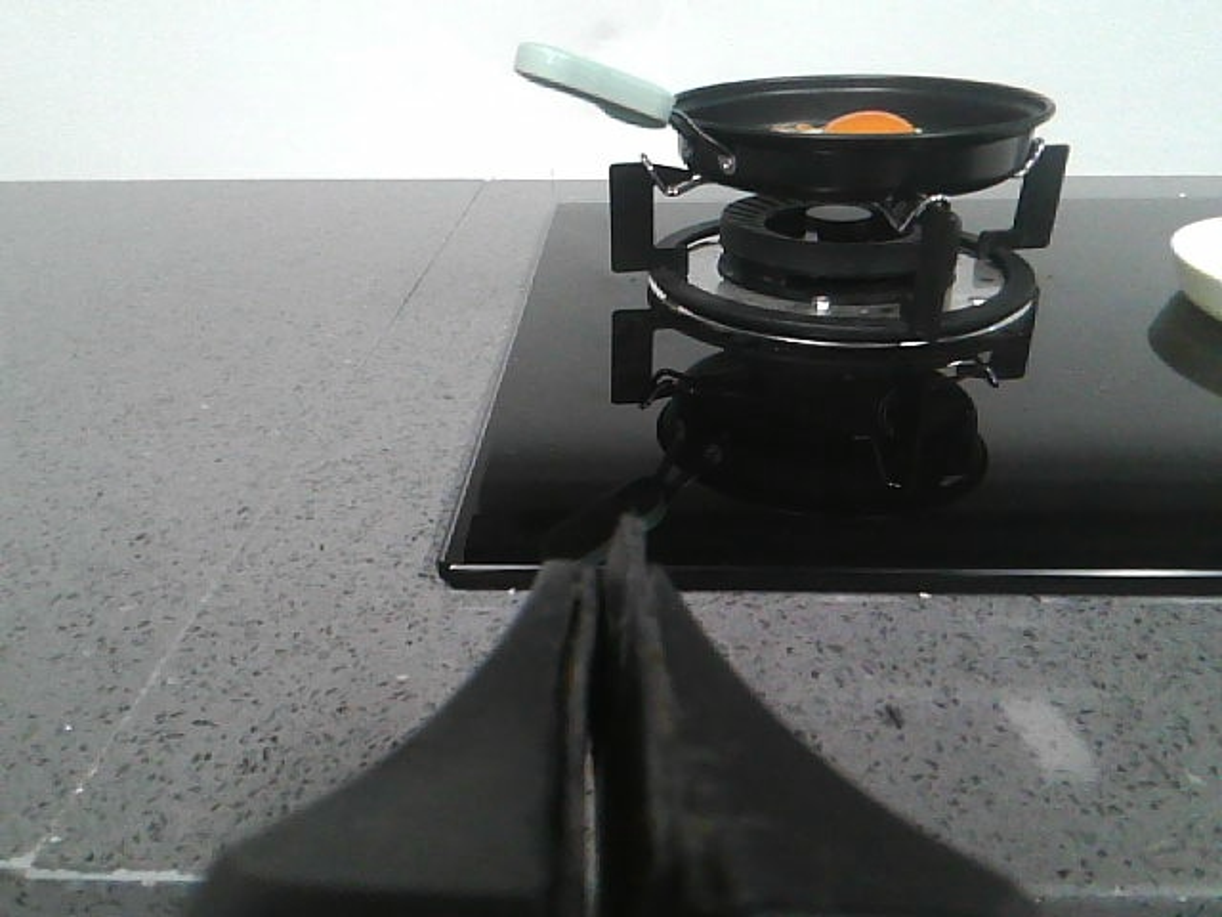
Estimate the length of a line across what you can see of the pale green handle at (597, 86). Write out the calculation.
Real size ≈ 6.2 cm
Endpoints: (516, 56), (670, 114)
Apparent size = √((670 - 516)² + (114 - 56)²) = 165 px
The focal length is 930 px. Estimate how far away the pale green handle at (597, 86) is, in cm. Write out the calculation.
Distance = focal length × real size / apparent size = 930 × 6.2 / 165 = 34.9 cm
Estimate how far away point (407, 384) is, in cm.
37.0
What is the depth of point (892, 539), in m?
0.261
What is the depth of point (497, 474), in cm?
29.6
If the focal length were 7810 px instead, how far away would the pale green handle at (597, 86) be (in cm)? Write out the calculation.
Distance = focal length × real size / apparent size = 7810 × 6.2 / 165 = 293.5 cm
